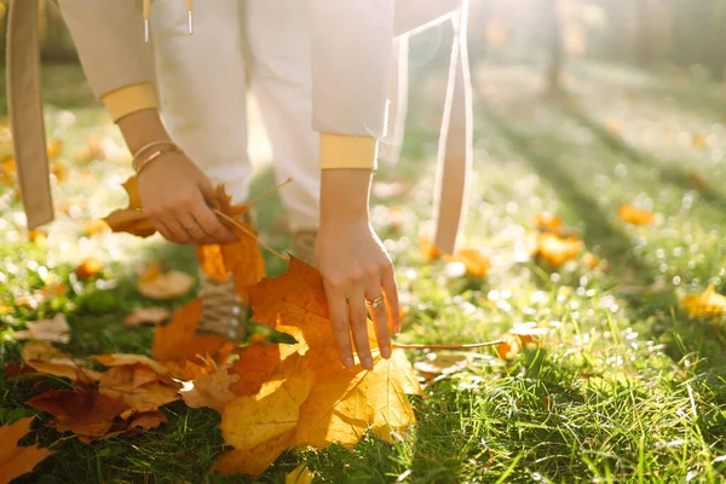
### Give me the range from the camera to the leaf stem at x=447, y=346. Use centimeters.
Close to 111 centimeters.

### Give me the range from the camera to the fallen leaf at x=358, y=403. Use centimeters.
Close to 104 centimeters.

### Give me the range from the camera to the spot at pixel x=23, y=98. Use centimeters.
Close to 128 centimeters.

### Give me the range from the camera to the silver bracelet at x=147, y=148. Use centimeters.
Close to 114 centimeters.

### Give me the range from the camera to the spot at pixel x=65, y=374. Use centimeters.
Close to 114 centimeters.

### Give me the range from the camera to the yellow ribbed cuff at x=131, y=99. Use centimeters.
Close to 115 centimeters.

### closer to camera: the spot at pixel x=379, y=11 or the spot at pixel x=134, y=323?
The spot at pixel x=379, y=11, I think.

